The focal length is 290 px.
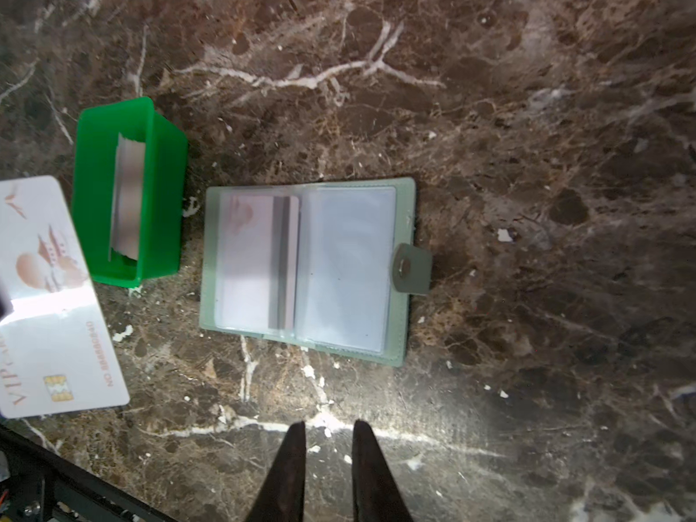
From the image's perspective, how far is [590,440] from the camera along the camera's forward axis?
149 mm

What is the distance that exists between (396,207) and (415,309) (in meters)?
0.058

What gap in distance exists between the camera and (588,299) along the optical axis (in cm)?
15.3

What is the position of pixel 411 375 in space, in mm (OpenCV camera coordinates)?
(37, 65, 178)

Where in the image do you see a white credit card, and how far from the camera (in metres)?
[25,294], 0.100 metres

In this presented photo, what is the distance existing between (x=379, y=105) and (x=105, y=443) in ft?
1.239

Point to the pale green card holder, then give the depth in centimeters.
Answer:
(396,325), 17.5 centimeters

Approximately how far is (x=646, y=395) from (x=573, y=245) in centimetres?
7.1

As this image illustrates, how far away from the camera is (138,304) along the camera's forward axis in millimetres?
260

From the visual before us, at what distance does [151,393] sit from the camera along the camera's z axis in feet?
0.818

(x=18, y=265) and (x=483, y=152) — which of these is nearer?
(x=18, y=265)

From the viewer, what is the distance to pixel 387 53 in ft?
0.631

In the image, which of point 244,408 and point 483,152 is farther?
point 244,408

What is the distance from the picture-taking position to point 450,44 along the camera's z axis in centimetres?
18.0

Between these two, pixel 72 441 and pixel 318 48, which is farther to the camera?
pixel 72 441

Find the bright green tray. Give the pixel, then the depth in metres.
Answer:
[164, 181], 0.223 metres

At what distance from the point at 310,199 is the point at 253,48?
0.131 meters

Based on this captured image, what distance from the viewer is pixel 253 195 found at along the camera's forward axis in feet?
0.677

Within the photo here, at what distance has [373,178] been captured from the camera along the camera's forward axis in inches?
7.57

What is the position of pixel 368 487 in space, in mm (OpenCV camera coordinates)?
(4, 47, 64)
